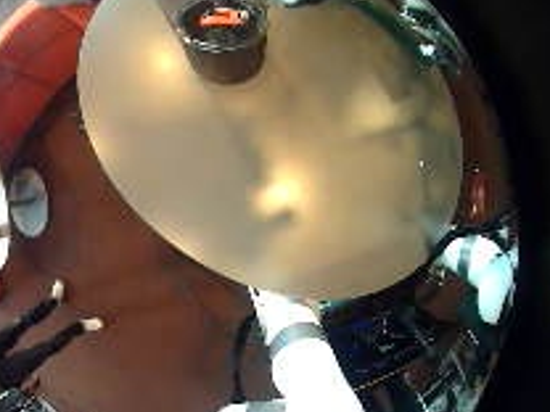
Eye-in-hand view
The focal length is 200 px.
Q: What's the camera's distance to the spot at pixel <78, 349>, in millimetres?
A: About 863 mm from the camera.
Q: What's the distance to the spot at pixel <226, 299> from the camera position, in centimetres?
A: I'd say 109.2 cm.
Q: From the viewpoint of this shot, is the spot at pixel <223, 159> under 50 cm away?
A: Yes.
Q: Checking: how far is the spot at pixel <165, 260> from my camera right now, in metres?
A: Maybe 0.998 m.
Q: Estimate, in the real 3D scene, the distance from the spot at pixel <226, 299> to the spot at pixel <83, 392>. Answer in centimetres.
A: Roughly 233.6 cm.
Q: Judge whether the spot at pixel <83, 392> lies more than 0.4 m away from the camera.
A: Yes.
